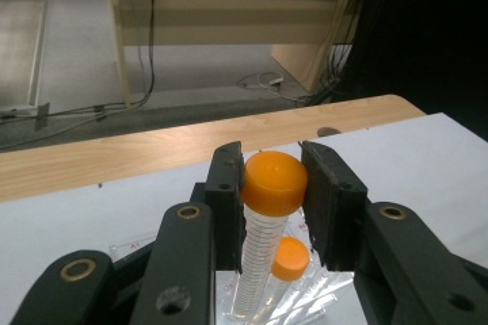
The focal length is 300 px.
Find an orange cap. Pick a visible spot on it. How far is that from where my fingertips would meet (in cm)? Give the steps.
Where the fingertips would meet: pixel (266, 181), depth ≈ 11.4 cm
Orange cap: pixel (263, 199), depth ≈ 9.6 cm
Forward = object depth − fingertip depth = 9.6 − 11.4 = -1.8 cm
Right of the fingertips ≈ -0.2 cm
Down from the fingertips ≈ 0.5 cm
Straight-line distance = √(forward² + right² + down²) = √((-1.8)² + (-0.2)² + 0.5²) = 1.9 cm
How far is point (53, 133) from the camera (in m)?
1.344
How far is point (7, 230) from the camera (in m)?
0.266
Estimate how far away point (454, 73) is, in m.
1.022
